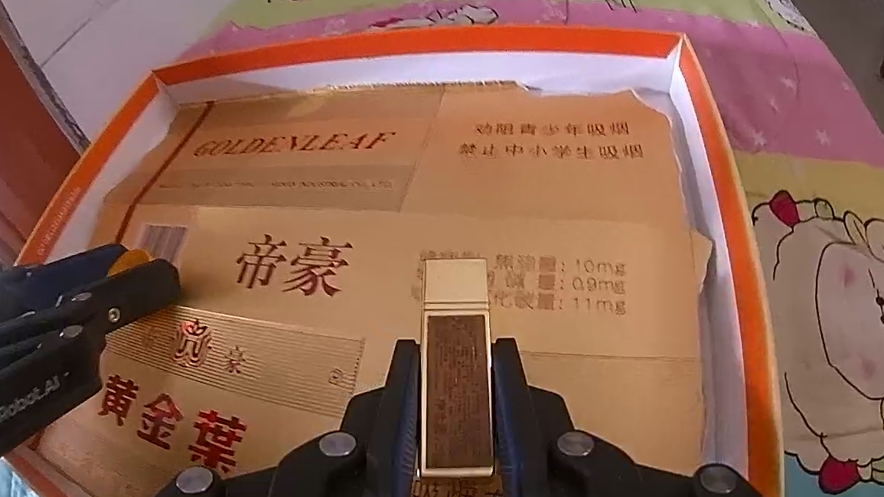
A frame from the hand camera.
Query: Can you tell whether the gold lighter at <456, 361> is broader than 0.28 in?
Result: Yep.
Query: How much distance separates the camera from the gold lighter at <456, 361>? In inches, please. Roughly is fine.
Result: 4 in.
